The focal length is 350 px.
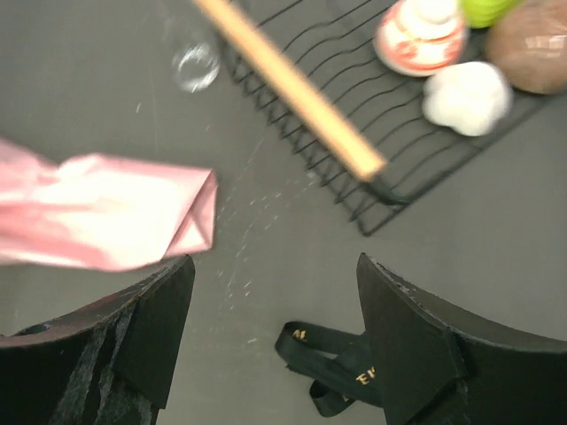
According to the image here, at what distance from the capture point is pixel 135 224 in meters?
0.38

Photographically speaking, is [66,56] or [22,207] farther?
[66,56]

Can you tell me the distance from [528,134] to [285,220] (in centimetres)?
32.2

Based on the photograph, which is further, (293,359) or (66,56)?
(66,56)

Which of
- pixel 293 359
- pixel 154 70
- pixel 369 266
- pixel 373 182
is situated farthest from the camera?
pixel 154 70

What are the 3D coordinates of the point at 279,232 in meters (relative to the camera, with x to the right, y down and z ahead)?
(-0.005, 0.020, 0.418)

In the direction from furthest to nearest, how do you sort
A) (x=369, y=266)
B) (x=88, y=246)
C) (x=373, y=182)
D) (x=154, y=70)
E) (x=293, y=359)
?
(x=154, y=70)
(x=88, y=246)
(x=293, y=359)
(x=373, y=182)
(x=369, y=266)

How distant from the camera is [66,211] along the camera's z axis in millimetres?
397

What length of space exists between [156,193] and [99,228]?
3.32 inches

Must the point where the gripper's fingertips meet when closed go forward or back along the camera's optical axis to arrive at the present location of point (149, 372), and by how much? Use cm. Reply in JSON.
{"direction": "back", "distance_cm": 5.1}

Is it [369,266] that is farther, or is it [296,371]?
[296,371]

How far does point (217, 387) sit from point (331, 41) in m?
0.48

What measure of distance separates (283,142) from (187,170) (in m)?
0.13

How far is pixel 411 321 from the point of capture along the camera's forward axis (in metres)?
0.09

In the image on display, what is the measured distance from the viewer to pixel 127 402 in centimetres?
8.4

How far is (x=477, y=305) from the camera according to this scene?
0.37 meters

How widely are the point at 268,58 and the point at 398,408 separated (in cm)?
22.7

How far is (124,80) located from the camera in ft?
1.70

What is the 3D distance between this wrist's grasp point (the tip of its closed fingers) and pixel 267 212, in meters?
0.28

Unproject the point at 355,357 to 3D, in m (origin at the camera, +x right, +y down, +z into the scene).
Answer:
(0.076, 0.148, 0.361)

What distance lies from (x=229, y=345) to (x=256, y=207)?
0.16 meters

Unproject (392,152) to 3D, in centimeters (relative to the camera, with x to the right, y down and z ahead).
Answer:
(13.6, -7.8, 43.3)

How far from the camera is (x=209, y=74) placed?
0.50 metres

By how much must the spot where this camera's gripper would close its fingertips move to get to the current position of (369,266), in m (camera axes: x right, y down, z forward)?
(0.036, -0.001, -0.019)

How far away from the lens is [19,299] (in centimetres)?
42.1

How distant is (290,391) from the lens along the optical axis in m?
0.36

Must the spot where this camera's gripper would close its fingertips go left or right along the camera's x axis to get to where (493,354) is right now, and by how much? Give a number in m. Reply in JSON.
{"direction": "right", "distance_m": 0.038}
